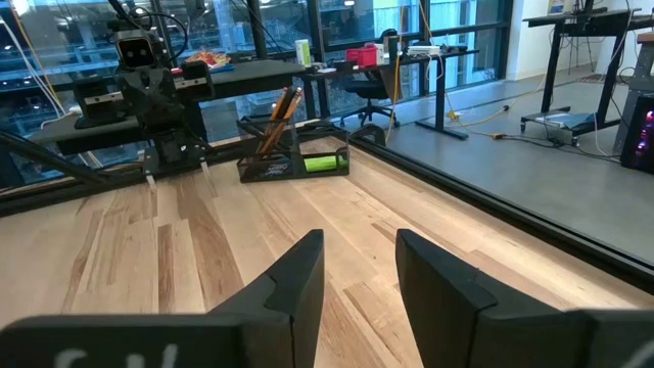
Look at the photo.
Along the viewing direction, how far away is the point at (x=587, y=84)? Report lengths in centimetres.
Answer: The camera is 391 centimeters from the point at (x=587, y=84).
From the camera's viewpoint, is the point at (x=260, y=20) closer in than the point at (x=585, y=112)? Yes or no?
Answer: Yes.
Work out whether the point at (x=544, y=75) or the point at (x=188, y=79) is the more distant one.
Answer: The farther one is the point at (x=544, y=75).
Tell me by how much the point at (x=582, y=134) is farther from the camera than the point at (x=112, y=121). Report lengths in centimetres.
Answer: The gap is 188 centimeters.
